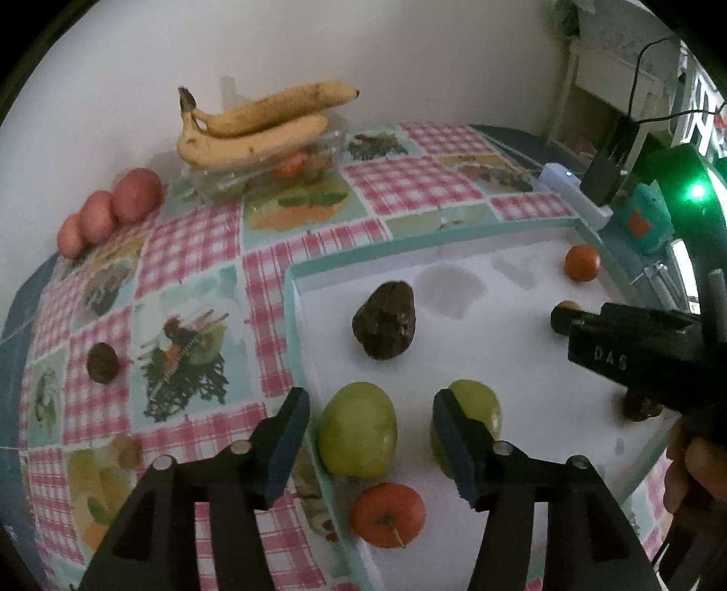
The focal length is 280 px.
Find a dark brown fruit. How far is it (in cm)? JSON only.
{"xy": [385, 323], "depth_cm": 15.4}
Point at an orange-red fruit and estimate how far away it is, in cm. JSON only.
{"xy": [387, 509], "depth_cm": 10.6}
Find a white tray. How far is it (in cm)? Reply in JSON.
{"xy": [559, 409], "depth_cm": 15.5}
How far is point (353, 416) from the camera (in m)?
0.125
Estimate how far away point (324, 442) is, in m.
0.125
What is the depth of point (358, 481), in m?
0.137
